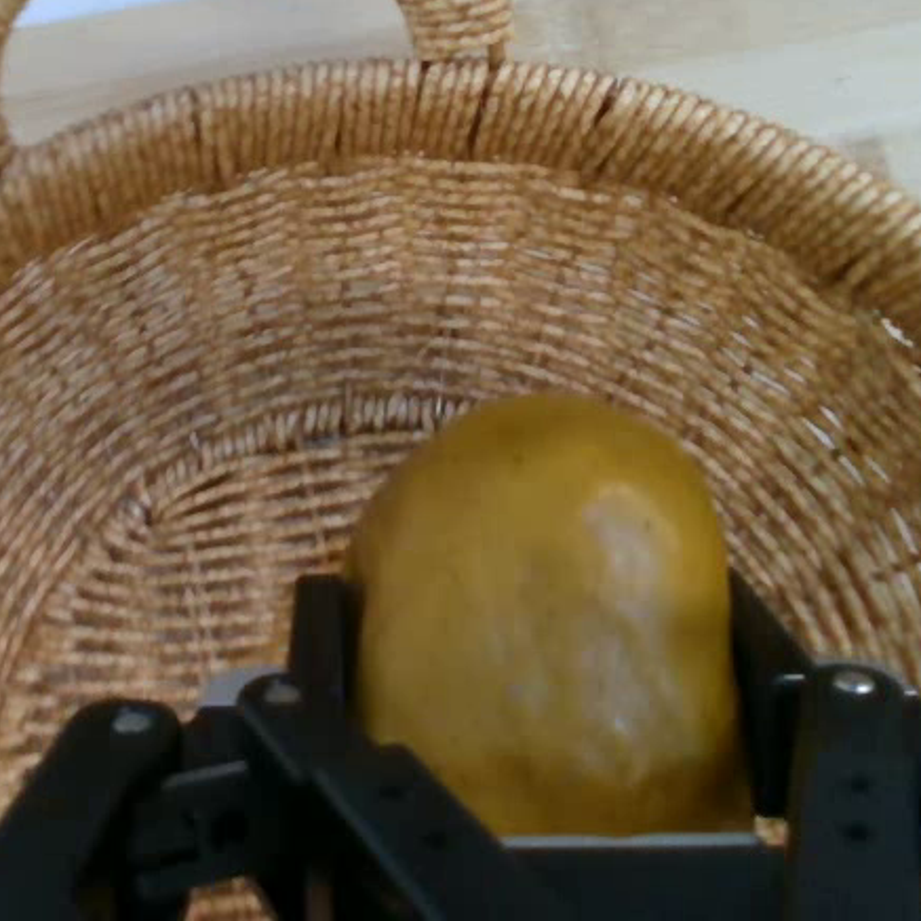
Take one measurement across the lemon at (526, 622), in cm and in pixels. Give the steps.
Actual span ≈ 4.7 cm
Edges: (358, 637), (730, 604)
Apparent span = √((730 - 358)² + (637 - 604)²) = 373 px
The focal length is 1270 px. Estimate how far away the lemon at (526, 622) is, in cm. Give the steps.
Depth = focal length · actual span / apparent span = 1270 · 4.7 / 373 = 16.0 cm
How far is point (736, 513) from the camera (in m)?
0.26
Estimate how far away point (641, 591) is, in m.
0.15
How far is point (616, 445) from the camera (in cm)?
16.6
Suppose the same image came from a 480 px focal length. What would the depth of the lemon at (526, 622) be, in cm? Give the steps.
Depth = focal length · actual span / apparent span = 480 · 4.7 / 373 = 6.0 cm
